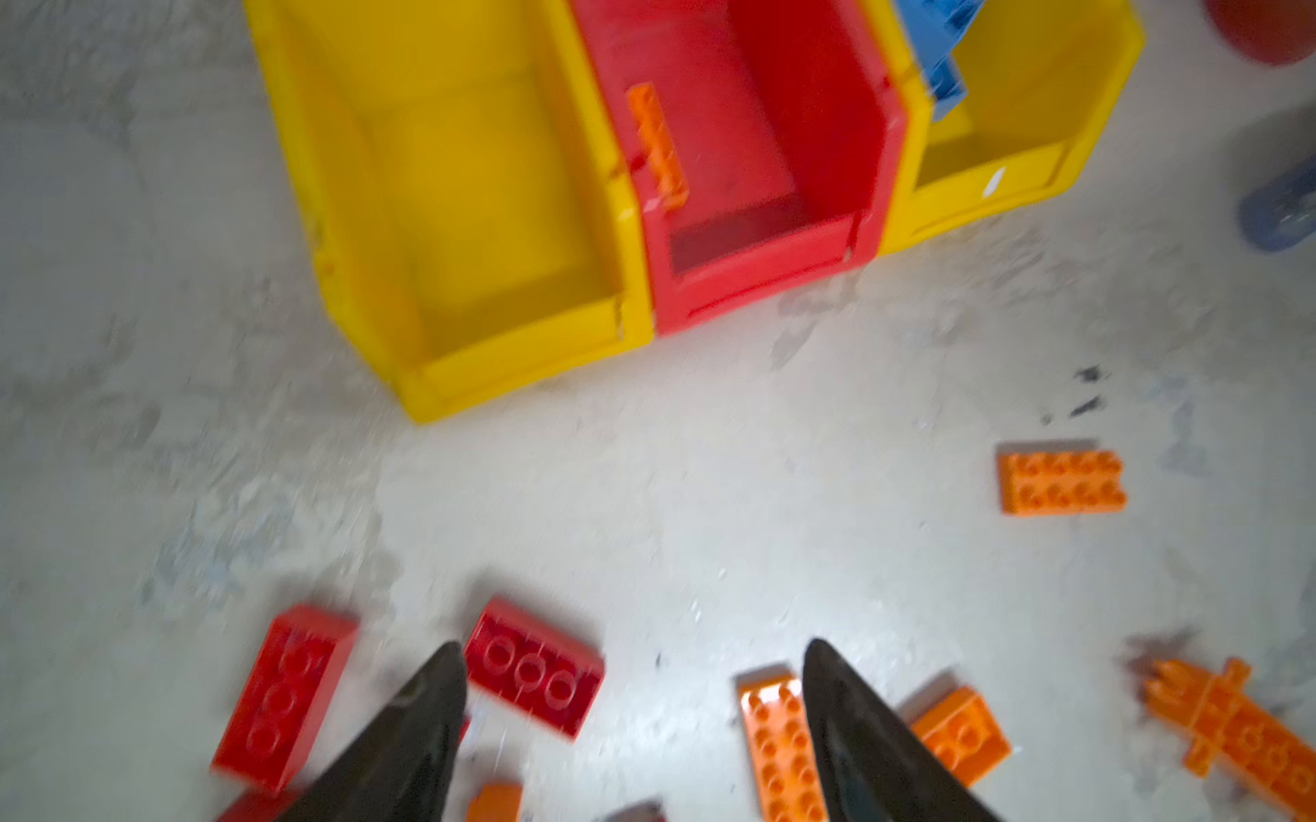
| estimated 3D distance, the orange brick @ column 957, row 729 to the orange lego @ column 1049, row 483 | 132 millimeters |
| real length of the orange lego @ column 1049, row 483 | 67 millimeters |
